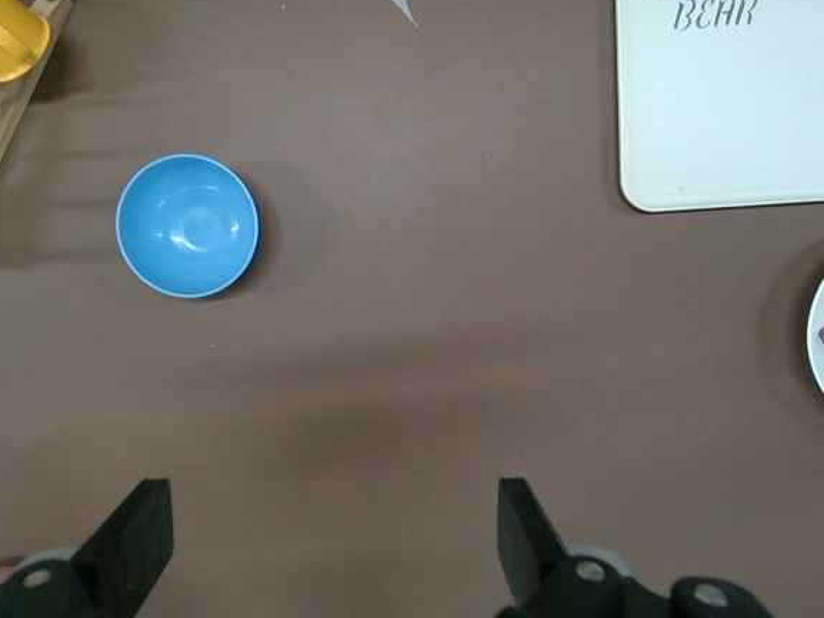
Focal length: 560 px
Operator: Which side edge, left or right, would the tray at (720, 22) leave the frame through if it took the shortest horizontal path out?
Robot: Right.
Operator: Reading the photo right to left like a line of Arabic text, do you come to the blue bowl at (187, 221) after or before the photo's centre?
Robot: After.
